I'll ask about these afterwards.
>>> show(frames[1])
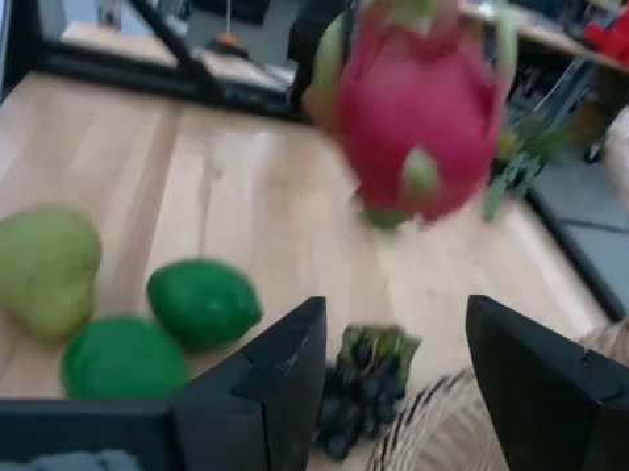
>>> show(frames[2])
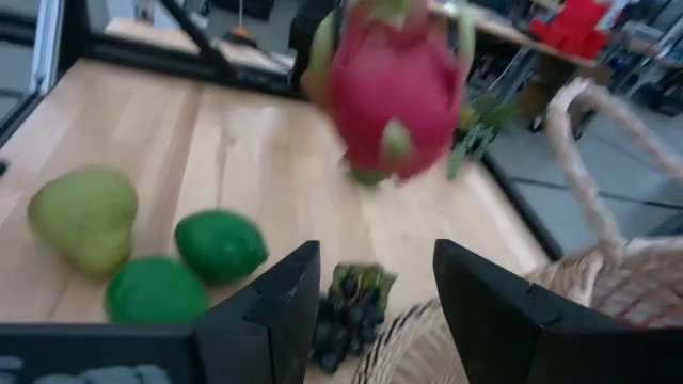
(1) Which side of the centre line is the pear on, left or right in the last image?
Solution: left
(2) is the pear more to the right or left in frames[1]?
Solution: left
